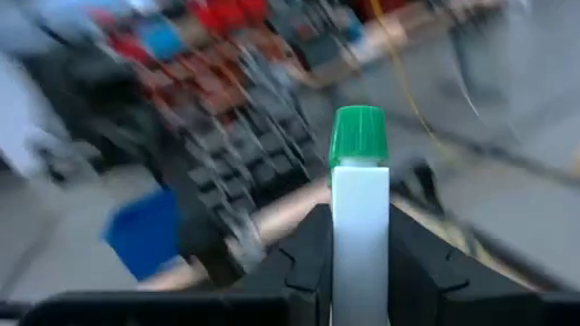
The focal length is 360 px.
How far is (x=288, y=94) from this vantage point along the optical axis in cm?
224.7

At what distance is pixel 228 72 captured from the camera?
2147mm

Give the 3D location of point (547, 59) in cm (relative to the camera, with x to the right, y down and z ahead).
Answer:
(223.8, -90.6, 290.0)

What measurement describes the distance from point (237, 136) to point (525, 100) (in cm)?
210.1

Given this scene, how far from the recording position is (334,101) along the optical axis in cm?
270.0

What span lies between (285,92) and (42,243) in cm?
284.3

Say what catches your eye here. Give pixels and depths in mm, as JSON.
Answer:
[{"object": "green nozzle cap", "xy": [360, 137], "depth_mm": 91}]

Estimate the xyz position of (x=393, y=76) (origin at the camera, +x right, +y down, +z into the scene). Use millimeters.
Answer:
(1217, -1014, 4085)

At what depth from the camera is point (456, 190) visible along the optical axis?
6.445 feet

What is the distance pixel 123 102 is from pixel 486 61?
12.294ft

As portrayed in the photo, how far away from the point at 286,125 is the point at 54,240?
2609 mm

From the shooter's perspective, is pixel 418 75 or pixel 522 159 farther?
pixel 418 75

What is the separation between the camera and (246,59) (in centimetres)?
213.7

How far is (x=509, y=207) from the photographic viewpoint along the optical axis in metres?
1.695

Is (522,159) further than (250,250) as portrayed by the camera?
Yes

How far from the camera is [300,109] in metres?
2.331

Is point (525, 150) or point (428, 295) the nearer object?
point (428, 295)

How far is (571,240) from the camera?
1402 millimetres
